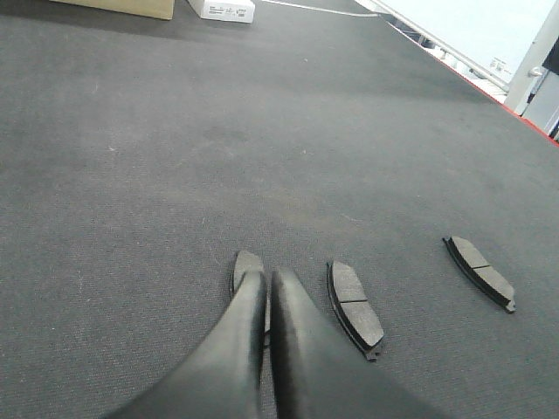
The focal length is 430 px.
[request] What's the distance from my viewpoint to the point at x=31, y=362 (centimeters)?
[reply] 32.3cm
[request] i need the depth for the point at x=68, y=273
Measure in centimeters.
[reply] 39.2cm
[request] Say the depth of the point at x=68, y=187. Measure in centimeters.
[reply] 48.2cm
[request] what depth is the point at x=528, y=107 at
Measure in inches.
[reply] 41.1in
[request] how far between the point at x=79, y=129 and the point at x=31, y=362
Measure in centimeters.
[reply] 33.8cm
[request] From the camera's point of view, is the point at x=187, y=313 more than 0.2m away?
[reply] Yes
